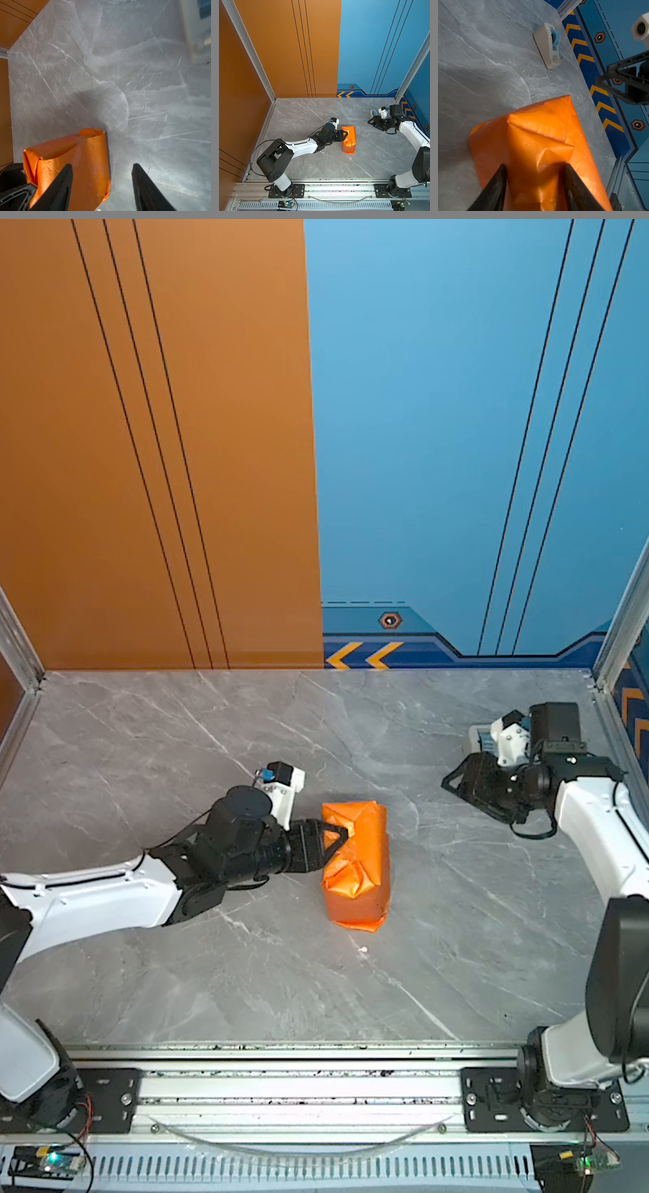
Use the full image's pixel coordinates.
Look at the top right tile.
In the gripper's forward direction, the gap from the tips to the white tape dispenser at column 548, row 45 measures 31.1 centimetres.
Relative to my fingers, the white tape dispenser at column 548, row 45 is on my right.
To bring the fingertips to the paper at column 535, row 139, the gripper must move 0.1 centimetres right, 3.2 centimetres up and 0.0 centimetres back.
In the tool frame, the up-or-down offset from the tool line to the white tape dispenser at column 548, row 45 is 7.3 centimetres up.
